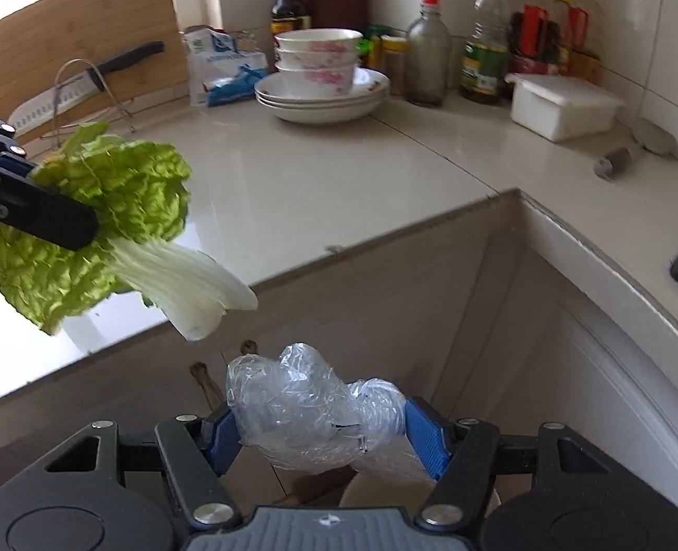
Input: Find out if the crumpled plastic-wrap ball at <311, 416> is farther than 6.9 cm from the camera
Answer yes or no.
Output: Yes
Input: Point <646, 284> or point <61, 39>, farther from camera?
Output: Point <61, 39>, it's more distant.
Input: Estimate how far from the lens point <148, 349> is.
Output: Estimated at 24.8 cm.
